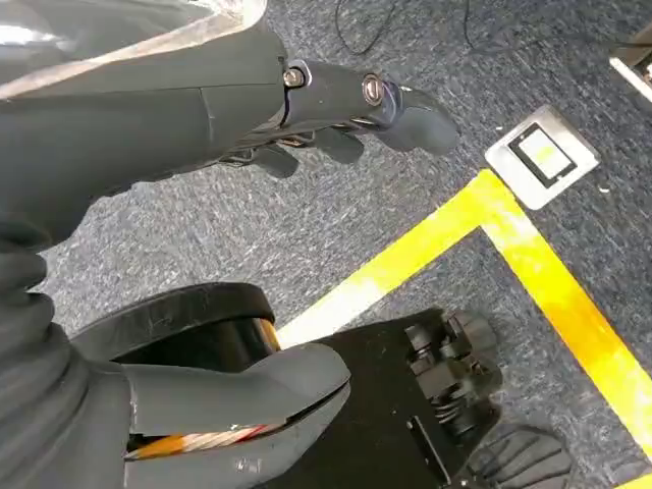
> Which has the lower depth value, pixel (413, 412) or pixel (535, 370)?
pixel (413, 412)
